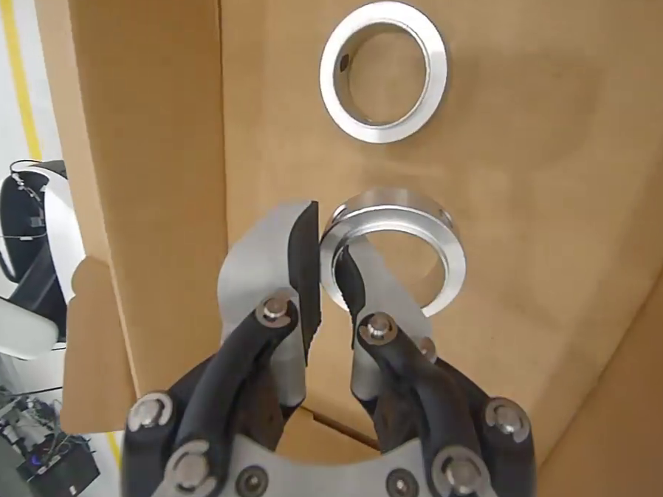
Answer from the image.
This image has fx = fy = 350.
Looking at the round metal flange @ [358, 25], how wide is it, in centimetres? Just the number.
4.8

